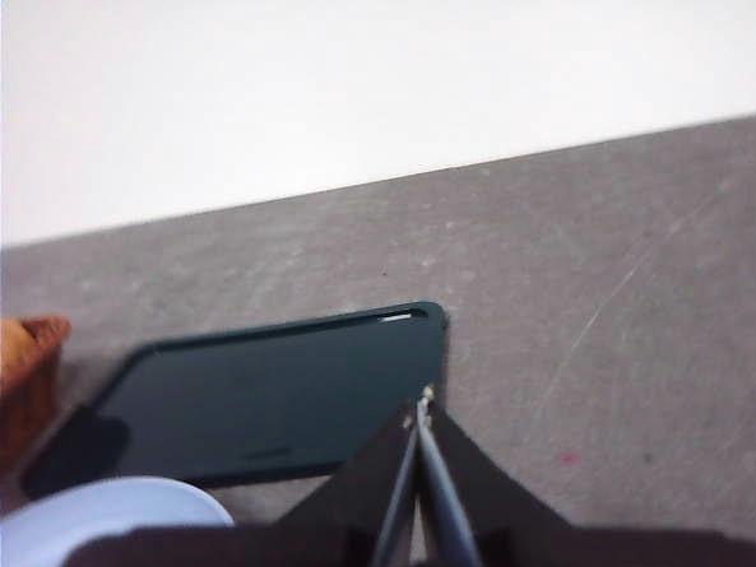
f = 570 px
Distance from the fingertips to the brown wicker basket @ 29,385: 0.371 m.
